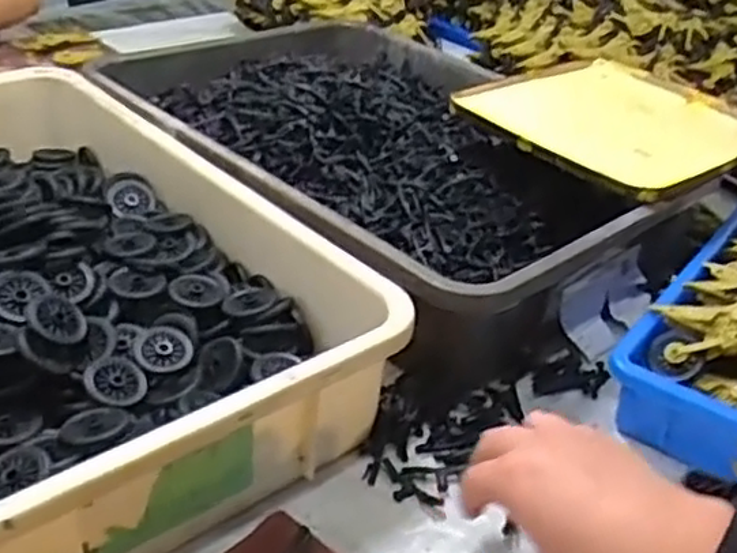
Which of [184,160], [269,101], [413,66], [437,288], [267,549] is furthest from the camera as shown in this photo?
[413,66]

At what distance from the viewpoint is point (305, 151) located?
2.524 ft

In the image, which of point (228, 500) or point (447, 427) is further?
point (447, 427)

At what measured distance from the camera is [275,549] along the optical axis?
45.0 centimetres

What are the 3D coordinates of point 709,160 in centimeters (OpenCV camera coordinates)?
(29.0, -9.9, 69.9)

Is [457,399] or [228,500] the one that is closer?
[228,500]

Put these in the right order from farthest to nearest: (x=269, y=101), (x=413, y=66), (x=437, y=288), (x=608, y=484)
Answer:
(x=413, y=66) > (x=269, y=101) > (x=437, y=288) > (x=608, y=484)

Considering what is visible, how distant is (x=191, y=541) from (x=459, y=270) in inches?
12.47

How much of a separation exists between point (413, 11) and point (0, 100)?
1.965 ft

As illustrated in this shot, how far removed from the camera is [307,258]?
1.878ft

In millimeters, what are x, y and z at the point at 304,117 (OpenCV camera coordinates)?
(-59, -147, 779)

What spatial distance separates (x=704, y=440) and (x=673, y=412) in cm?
2.8

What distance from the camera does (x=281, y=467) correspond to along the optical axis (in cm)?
49.3

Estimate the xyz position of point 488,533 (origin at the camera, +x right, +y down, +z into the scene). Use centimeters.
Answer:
(7.0, 15.0, 48.6)

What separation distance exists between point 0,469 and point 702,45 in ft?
3.038

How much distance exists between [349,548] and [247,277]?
0.233 metres

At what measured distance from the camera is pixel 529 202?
2.466ft

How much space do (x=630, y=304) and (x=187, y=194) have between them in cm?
37.6

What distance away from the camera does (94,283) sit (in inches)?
22.49

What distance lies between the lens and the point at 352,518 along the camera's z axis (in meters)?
0.492

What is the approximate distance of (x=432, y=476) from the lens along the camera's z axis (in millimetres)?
520

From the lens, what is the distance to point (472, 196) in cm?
75.3

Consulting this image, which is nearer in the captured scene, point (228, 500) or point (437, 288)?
point (228, 500)
